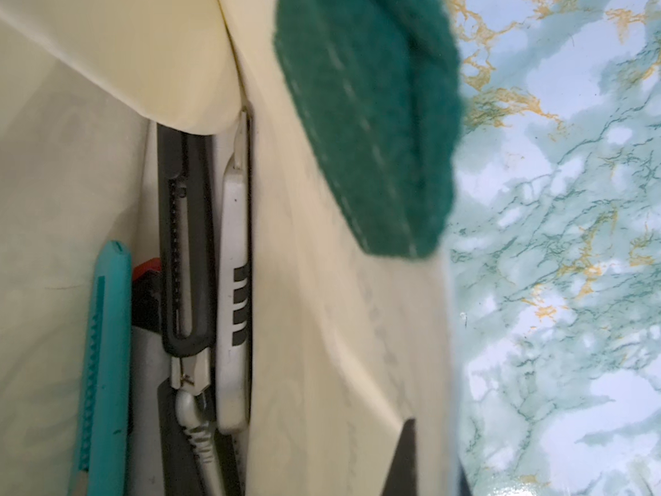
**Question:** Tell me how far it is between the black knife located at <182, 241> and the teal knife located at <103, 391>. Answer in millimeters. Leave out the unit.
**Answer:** 75

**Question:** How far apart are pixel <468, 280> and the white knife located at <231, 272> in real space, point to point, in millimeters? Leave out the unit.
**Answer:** 135

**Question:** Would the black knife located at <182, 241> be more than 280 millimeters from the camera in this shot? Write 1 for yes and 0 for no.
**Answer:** 0

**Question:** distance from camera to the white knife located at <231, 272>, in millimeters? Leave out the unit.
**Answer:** 200

